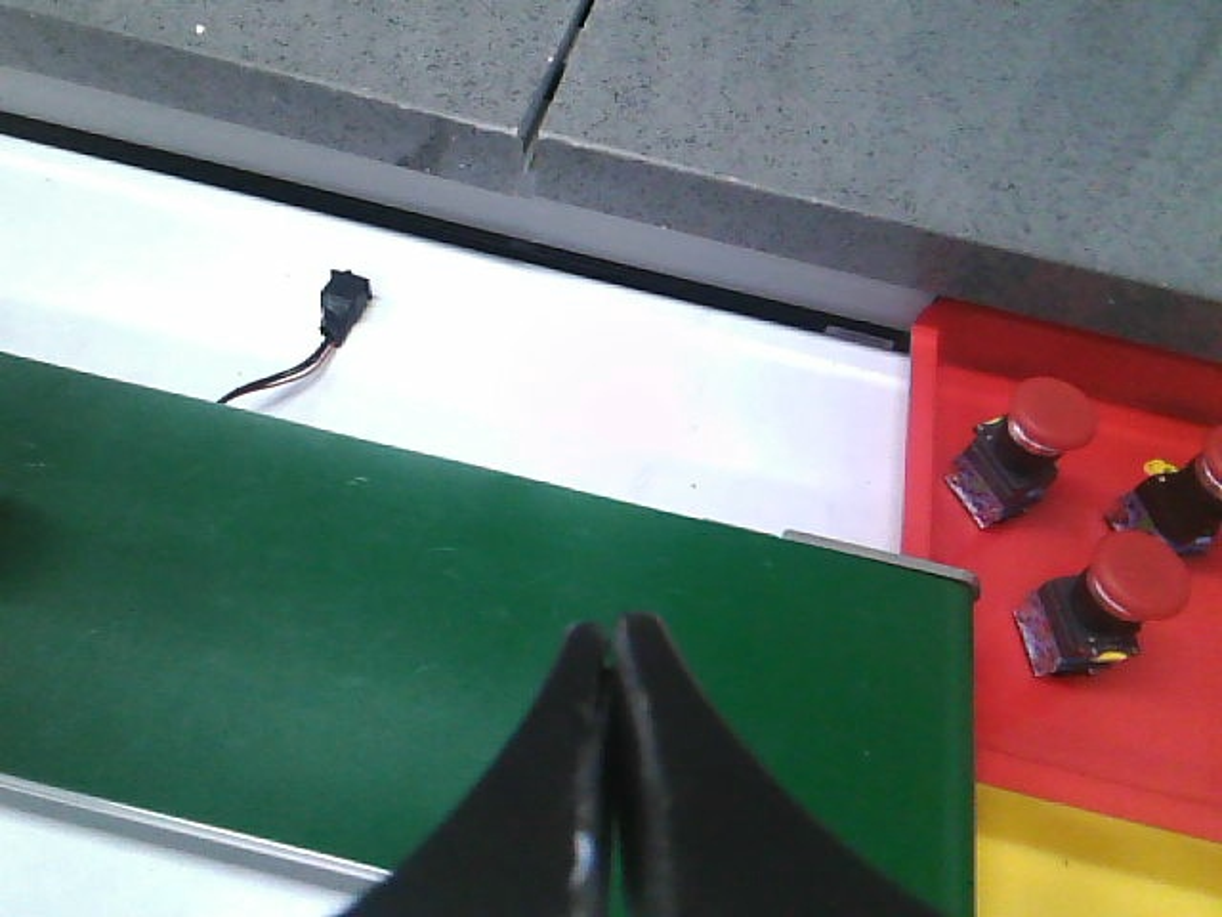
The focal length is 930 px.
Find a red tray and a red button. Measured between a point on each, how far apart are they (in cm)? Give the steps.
Red tray: pixel (1121, 744), depth ≈ 40.4 cm
Red button: pixel (1135, 577), depth ≈ 36.5 cm
Offset across the image ≈ 7.9 cm
Depth offset = 40.4 - 36.5 = 3.9 cm
Straight-line distance = √(offset across the image² + depth offset²) = √(7.9² + 3.9²) = 8.8 cm
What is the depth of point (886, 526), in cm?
45.5
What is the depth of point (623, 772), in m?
0.094
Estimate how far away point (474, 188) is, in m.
0.499
